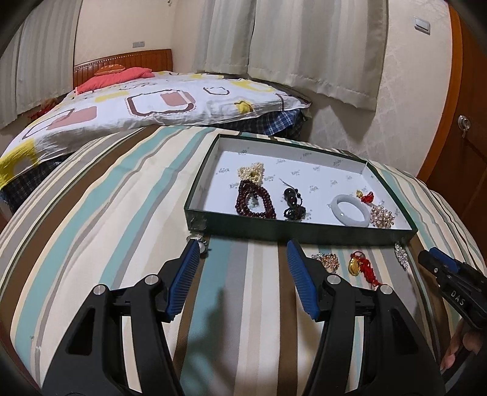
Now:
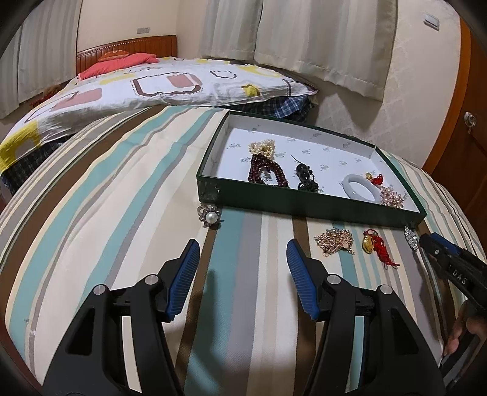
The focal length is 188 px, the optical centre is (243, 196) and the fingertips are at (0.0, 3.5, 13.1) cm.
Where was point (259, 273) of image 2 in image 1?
[244, 300]
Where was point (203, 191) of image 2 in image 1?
[191, 221]
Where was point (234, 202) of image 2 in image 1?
[221, 231]
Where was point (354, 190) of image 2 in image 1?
[342, 212]
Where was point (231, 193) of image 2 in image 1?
[218, 223]
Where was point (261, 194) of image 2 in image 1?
[247, 223]
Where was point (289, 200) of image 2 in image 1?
[275, 228]
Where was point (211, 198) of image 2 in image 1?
[199, 228]
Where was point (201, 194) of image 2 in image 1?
[190, 224]
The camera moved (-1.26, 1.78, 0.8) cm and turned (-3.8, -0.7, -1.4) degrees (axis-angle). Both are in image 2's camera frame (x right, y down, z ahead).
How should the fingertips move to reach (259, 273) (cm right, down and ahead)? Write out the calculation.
Same point in image 1: (244, 300)
Lens distortion: too large to triangulate
Estimated depth ≈ 14.4 cm
Right of the camera ≈ 1.3 cm
Down from the camera ≈ 6.2 cm
From the fingertips = (right, down, depth) - fingertips = (1.3, 6.2, 14.4) - (0.0, 3.5, 13.1) = (1.3, 2.7, 1.3) cm
Between the fingers? no
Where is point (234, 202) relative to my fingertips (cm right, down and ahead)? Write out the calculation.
Same point in image 1: (221, 231)
Lens distortion: small
Without the rotation = (221, 231) rotated by (3.8, 0.7, 1.4) degrees = (223, 218)
Disparity in y = 218 - 202 = 16 px
Pixels from centre = 218 - 196 = 22 px
Depth = (focal length · move down - pixels from centre · move ahead) / disparity = (188 · 1.78 - 22 · 0.8) / 16 = (334.64 - 17.6) / 16 = 317.04 / 16 = 19.8 cm
Right of the camera = (x - centre x) · depth / focal length = (234 - 243) · 19.8 / 188 = -0.9 cm
Down from the camera = (y - centre y) · depth / focal length = (202 - 196) · 19.8 / 188 = 0.6 cm
From the fingertips = (right, down, depth) - fingertips = (-0.9, 0.6, 19.8) - (0.0, 3.5, 13.1) = (-0.9, -2.9, 6.7) cm
Between the fingers? no
